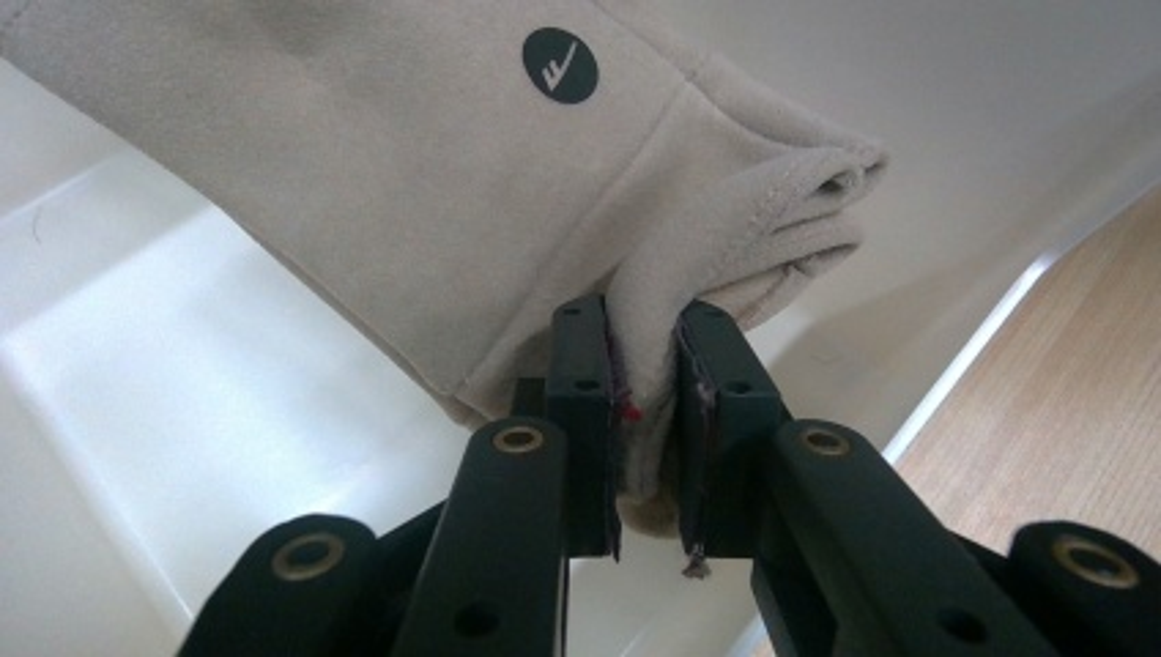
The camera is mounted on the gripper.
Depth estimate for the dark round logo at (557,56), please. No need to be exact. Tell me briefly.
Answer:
14 cm.
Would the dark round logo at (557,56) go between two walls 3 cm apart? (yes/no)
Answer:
Yes.
